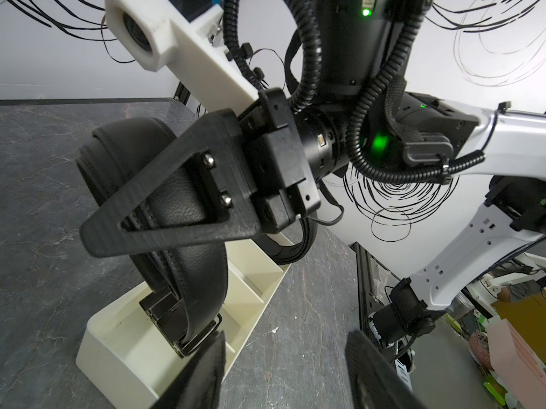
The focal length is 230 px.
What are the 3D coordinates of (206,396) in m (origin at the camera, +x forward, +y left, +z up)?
(0.074, 0.021, -0.058)

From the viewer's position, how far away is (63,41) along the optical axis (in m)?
0.419

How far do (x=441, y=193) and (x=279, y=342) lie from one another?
0.608m

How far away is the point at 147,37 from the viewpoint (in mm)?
100

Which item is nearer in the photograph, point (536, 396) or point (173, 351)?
point (173, 351)

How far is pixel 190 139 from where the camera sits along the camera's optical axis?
0.331ft

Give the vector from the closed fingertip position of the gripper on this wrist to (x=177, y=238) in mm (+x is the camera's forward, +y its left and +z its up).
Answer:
(5, 46, 38)

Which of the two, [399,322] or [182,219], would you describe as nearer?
[182,219]

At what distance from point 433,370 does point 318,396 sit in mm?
395

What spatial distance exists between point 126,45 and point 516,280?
95.1cm

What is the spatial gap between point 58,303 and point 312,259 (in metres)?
0.442

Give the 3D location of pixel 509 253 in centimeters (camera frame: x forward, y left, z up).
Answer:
(32.4, -35.8, -7.0)

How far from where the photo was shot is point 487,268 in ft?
1.138

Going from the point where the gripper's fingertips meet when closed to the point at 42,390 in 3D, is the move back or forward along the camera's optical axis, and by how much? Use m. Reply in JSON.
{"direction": "forward", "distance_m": 0.107}

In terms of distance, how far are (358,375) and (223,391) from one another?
0.261 m

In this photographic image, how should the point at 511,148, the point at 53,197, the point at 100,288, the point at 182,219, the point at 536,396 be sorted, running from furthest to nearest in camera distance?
the point at 536,396 > the point at 53,197 > the point at 100,288 > the point at 511,148 > the point at 182,219

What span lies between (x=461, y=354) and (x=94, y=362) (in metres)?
0.919

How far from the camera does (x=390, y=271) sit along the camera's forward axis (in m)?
0.778

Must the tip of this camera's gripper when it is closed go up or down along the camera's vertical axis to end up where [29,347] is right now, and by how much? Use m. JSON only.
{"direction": "down", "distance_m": 0.068}

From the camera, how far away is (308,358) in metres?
0.365

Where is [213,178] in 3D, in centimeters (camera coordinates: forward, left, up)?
(10.5, 2.6, 1.1)

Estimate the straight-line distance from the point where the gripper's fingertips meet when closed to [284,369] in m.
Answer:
0.291

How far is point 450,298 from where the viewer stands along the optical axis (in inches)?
15.59

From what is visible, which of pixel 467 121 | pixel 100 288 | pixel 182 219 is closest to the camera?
pixel 182 219

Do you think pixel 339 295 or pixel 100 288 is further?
pixel 339 295

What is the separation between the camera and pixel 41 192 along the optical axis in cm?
31.0

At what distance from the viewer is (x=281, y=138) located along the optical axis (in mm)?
106
